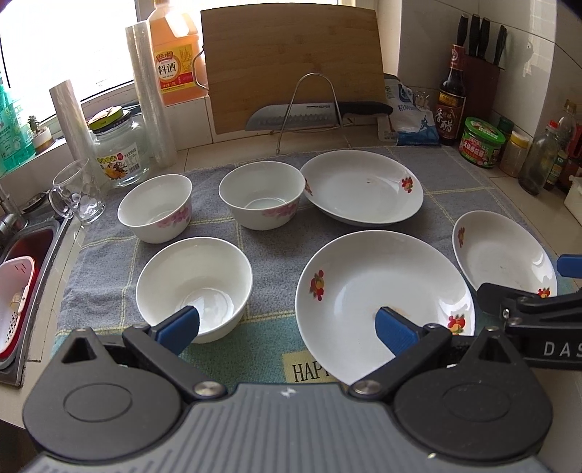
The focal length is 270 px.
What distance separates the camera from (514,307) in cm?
9.7

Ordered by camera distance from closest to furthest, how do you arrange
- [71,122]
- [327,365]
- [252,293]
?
[327,365] → [252,293] → [71,122]

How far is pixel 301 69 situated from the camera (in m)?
0.430

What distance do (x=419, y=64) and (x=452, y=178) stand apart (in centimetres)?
31.6

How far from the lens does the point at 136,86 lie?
0.368 metres

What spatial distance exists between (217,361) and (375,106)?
1.703 ft

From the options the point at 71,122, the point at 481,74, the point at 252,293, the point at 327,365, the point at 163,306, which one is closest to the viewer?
the point at 327,365

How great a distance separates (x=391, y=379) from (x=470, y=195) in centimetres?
46.5

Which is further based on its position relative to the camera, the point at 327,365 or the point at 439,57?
the point at 439,57

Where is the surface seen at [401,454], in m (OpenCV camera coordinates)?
(0.022, 0.040, 0.037)

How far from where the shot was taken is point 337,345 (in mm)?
236

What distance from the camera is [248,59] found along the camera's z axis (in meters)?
0.401

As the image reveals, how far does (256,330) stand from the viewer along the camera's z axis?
0.257m

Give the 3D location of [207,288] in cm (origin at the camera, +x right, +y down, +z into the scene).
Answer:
(-8.8, 4.8, 28.5)

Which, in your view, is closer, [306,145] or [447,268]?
[447,268]

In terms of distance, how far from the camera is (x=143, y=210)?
359 millimetres

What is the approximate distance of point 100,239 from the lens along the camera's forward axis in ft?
1.149

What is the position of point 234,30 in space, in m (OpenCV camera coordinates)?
(-0.096, -0.385, 0.367)

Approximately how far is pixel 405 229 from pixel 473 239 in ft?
0.347

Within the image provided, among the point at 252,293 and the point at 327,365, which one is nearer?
the point at 327,365

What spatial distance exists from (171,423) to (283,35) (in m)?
0.548

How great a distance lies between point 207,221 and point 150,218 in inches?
3.69

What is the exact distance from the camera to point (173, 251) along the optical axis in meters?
0.264
